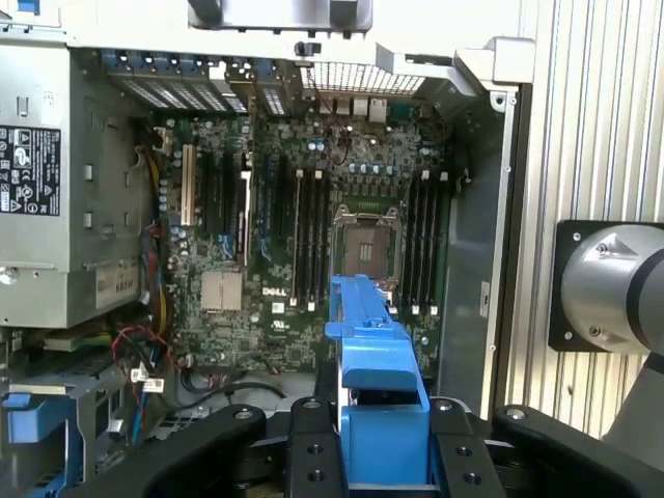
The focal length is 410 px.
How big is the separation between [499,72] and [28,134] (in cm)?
35.5

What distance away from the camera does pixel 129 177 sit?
39.7cm

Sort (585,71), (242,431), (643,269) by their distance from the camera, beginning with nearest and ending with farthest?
(242,431)
(643,269)
(585,71)

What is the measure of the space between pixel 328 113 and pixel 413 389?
0.389 m

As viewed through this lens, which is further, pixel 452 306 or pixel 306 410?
pixel 452 306

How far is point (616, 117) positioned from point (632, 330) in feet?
0.833

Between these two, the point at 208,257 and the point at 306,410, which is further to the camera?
the point at 208,257

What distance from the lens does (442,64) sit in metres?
0.323

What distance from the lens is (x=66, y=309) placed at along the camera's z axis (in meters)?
0.315

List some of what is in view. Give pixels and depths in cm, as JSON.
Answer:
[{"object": "motherboard", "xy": [270, 302], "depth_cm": 47.0}]

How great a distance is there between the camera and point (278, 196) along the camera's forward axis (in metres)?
0.457

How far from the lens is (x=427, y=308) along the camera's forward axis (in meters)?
0.470

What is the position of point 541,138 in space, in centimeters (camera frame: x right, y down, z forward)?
(24.8, -13.8, 48.2)

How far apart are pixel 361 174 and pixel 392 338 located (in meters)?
0.352

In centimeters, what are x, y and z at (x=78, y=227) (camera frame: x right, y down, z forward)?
(-19.9, -2.1, 32.1)

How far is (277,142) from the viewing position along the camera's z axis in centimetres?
45.5

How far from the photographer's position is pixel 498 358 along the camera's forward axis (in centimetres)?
32.6

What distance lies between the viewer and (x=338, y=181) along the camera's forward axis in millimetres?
459
